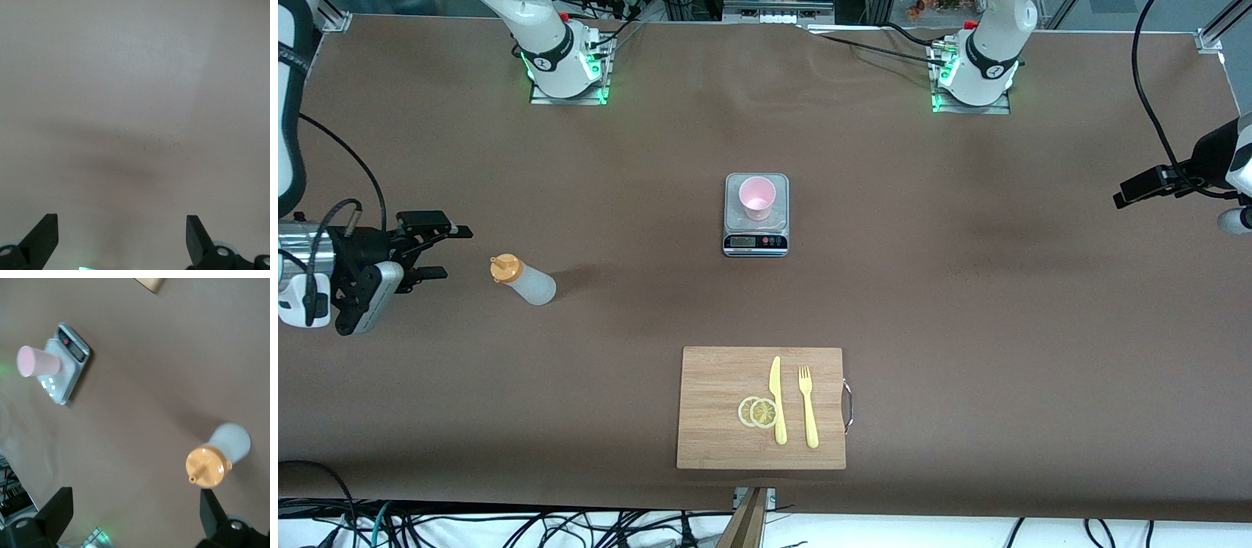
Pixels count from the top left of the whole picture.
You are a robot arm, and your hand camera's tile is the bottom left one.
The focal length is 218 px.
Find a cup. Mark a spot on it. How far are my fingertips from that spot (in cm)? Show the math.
Where the fingertips would meet: at (138, 493), depth ~ 16.4 cm
Cup: at (39, 362), depth ~ 54.2 cm
Forward = object depth - fingertip depth = 54.2 - 16.4 = 37.8 cm
Right of the fingertips ~ -27.4 cm
Down from the fingertips ~ -18.8 cm
Distance = sqrt(forward**2 + right**2 + down**2) = sqrt(37.8**2 + (-27.4)**2 + (-18.8)**2) = 50.3 cm
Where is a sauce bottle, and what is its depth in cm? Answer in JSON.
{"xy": [221, 458], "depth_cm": 28.1}
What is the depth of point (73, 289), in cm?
59.7
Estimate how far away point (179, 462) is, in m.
0.488
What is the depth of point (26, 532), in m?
0.099
